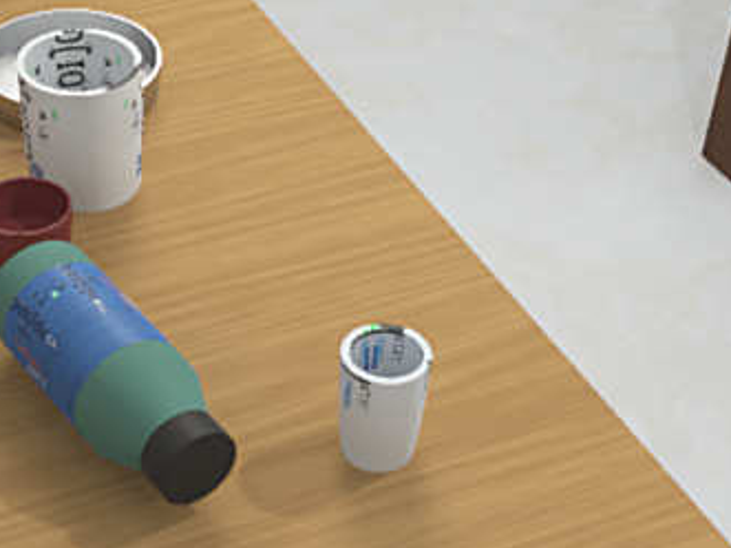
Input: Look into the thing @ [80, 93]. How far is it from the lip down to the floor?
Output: 0.050 m
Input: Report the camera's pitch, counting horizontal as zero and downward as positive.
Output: 39°
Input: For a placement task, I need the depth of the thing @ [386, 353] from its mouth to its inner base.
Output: 0.041 m
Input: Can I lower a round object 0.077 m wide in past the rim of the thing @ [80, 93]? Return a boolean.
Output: False
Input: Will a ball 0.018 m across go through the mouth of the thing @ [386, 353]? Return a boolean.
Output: True
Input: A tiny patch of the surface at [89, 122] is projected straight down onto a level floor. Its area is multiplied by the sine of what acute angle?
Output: 1°
